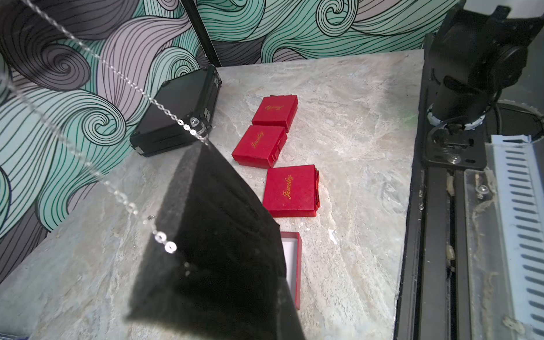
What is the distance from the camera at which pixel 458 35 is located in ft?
0.805

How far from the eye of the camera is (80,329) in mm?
291

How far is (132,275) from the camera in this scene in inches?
12.66

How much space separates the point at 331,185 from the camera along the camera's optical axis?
32.4cm

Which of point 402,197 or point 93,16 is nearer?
point 402,197

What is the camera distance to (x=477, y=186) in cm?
26.1

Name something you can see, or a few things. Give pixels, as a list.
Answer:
- black foam insert (216, 226)

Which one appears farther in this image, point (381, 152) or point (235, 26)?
point (235, 26)

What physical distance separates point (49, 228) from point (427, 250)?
0.792 m

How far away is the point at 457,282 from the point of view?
0.210m

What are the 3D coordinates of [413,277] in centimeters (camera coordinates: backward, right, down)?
(-22.4, 16.3, 11.6)

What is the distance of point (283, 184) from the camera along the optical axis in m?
0.327

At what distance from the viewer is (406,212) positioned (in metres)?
0.269

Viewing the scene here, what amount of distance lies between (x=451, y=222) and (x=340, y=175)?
0.149 metres

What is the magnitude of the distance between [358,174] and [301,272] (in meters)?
0.172

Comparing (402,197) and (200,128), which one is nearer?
(402,197)

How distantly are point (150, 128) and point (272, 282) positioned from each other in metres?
0.517

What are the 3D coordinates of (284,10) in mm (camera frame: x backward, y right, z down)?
(-595, 36, -447)
